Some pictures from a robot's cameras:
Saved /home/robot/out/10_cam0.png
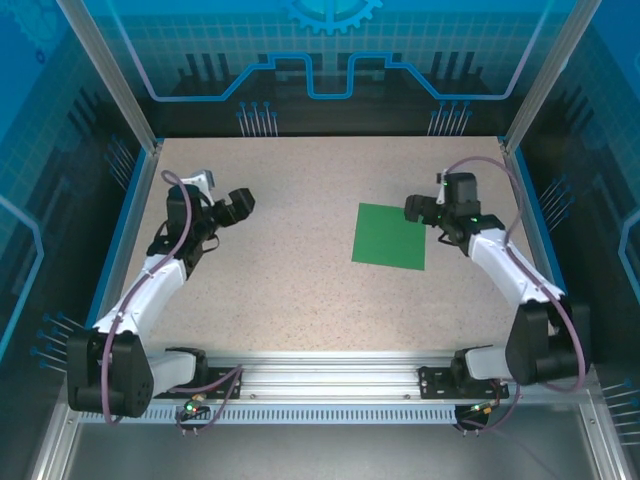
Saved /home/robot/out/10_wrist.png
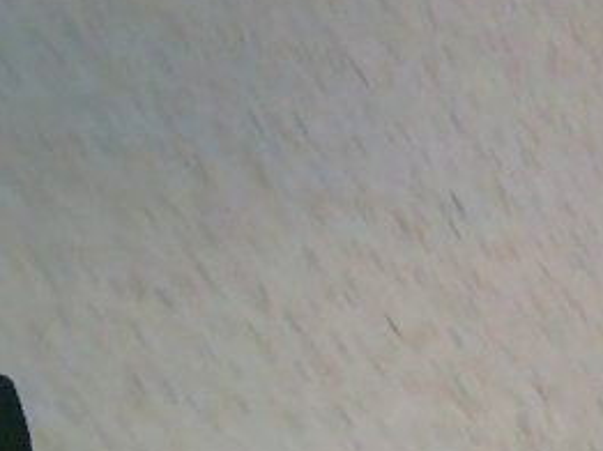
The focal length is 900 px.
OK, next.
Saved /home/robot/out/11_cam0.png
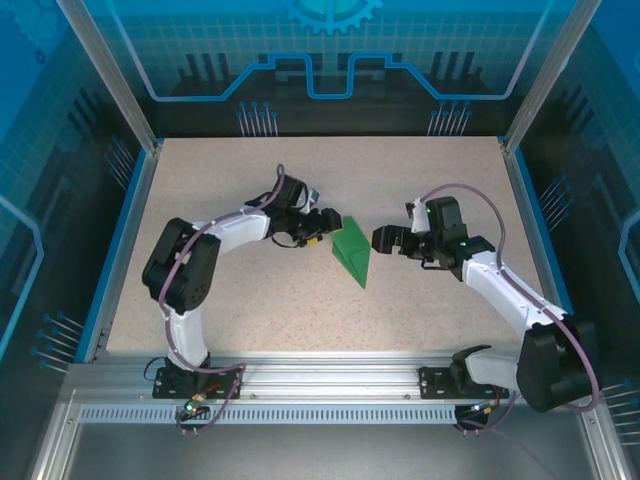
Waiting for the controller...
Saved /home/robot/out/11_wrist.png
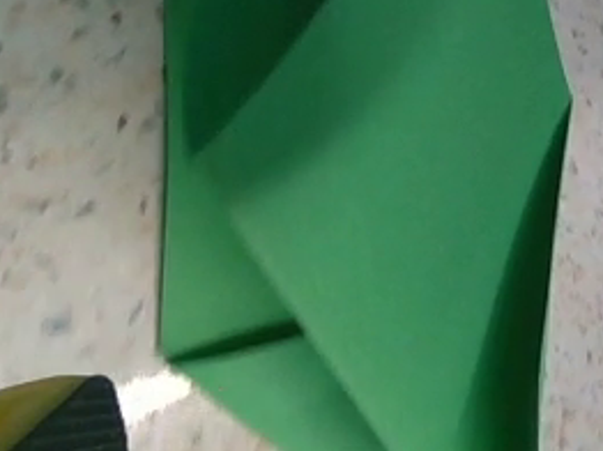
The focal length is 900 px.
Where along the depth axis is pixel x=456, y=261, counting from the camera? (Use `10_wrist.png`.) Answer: 336 mm
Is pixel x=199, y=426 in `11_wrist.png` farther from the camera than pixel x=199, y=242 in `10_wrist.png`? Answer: no
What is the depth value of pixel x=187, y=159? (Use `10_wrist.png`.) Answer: 312 mm
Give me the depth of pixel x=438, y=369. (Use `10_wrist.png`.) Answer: 318 mm
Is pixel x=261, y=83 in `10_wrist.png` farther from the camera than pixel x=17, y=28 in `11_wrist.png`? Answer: yes
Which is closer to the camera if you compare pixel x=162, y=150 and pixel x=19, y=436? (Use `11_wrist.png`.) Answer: pixel x=19, y=436
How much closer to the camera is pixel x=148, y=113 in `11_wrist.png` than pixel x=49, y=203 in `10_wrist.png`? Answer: 149 mm
